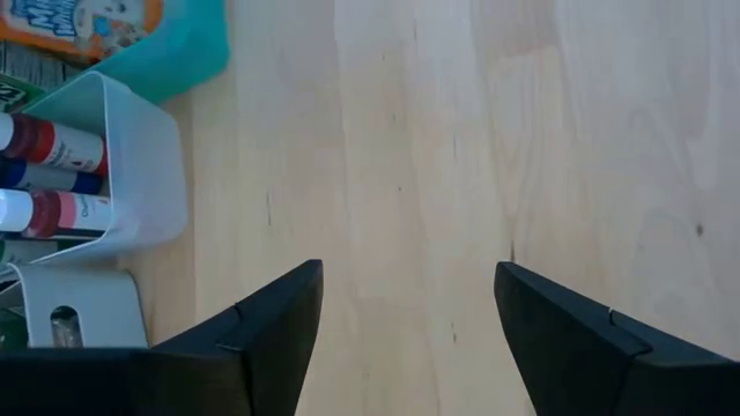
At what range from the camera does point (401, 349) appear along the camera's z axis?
229 mm

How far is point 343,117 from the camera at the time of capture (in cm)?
26.3

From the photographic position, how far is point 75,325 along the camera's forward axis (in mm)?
264

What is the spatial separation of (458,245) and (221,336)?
17.8cm

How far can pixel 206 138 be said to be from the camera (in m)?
0.312

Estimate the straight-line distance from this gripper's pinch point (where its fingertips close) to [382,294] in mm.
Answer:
133

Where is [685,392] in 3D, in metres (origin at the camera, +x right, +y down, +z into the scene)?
(0.041, 0.024, 0.048)

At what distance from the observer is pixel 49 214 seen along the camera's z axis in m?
0.255

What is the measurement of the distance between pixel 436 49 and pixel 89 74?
24.7cm

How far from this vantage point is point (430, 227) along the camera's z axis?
0.758 feet

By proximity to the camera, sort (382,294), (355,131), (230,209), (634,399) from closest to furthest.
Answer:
(634,399) → (382,294) → (355,131) → (230,209)

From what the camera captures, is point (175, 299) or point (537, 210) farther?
point (175, 299)

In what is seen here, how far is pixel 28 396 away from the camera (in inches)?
1.41

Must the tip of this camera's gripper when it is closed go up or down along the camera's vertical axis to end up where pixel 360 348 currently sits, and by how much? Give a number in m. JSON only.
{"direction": "down", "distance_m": 0.068}

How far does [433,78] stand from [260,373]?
219 mm

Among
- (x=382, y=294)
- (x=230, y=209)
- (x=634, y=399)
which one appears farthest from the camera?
(x=230, y=209)

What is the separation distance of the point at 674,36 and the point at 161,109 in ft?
1.163

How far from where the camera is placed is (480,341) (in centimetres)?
21.3

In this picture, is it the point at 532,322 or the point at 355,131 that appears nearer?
the point at 532,322

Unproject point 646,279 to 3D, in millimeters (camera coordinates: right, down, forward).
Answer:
(138, 34, 187)

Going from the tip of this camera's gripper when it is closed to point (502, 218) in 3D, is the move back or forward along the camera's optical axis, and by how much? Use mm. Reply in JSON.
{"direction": "forward", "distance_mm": 106}

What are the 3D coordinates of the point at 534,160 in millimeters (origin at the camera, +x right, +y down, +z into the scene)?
(92, -29, 213)

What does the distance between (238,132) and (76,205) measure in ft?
0.416

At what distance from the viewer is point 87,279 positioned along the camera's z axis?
286 millimetres

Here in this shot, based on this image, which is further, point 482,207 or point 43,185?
point 43,185

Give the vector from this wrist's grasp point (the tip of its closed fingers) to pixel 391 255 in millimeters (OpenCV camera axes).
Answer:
(1, 9, 129)

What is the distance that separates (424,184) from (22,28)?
0.343 metres
